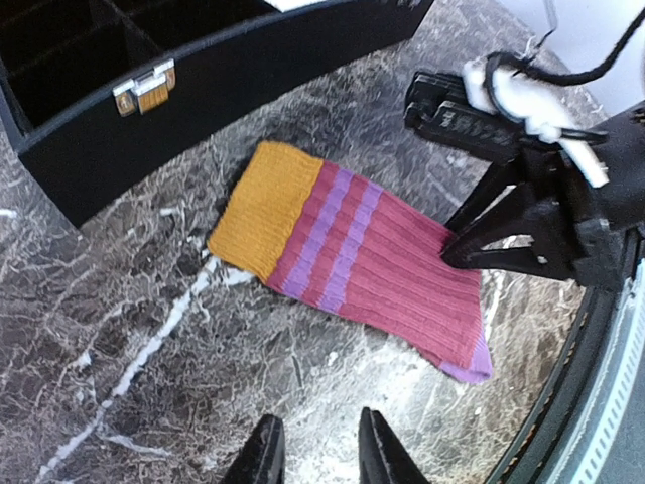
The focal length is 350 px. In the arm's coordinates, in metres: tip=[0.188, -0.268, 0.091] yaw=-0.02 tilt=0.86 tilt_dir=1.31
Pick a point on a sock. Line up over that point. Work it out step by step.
Sock: at (324, 236)
Going straight down, the gripper lands at: (278, 407)
Error right in the image ~ 0.022 m
Error up in the image ~ 0.090 m
Image right, in the arm's axes = (cos(yaw), sin(yaw)) = (cos(-0.02), sin(-0.02)) = (1.000, -0.020)
Image up, in the arm's axes = (-sin(yaw), cos(yaw)) = (0.020, 1.000)
Move = error right * image right + error up * image up = 0.022 * (1.000, -0.020) + 0.090 * (0.020, 1.000) = (0.024, 0.090) m
Goal = tip + move = (0.188, -0.268) + (0.024, 0.090) = (0.212, -0.178) m
Length of the move = sqrt(0.024**2 + 0.090**2) = 0.093 m
Lined up to begin with (within 0.02 m)? 0.093 >= 0.02, so no
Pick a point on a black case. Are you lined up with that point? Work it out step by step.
Black case: at (240, 52)
Going straight down, the gripper lands at: (278, 407)
Error right in the image ~ -0.035 m
Error up in the image ~ 0.167 m
Image right, in the arm's axes = (cos(yaw), sin(yaw)) = (cos(-0.02), sin(-0.02)) = (1.000, -0.020)
Image up, in the arm's axes = (-sin(yaw), cos(yaw)) = (0.020, 1.000)
Move = error right * image right + error up * image up = -0.035 * (1.000, -0.020) + 0.167 * (0.020, 1.000) = (-0.032, 0.168) m
Goal = tip + move = (0.188, -0.268) + (-0.032, 0.168) = (0.156, -0.100) m
Length of the move = sqrt((-0.032)**2 + 0.168**2) = 0.171 m
Lined up (within 0.02 m)? 0.171 >= 0.02, so no
